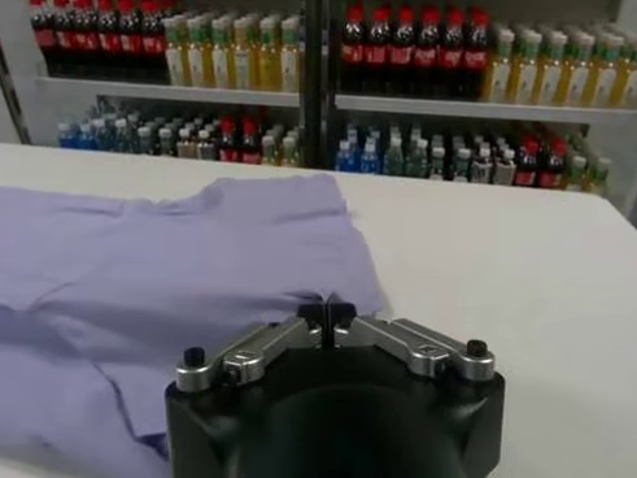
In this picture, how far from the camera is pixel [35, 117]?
Roughly 147 cm.
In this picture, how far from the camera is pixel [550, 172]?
Roughly 131 cm.
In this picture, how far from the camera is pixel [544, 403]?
Roughly 27 cm.
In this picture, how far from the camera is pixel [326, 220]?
Roughly 47 cm.
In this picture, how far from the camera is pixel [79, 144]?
Roughly 151 cm.
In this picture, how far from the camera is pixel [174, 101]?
Roughly 165 cm.
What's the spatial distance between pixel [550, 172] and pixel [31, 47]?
Roughly 168 cm.
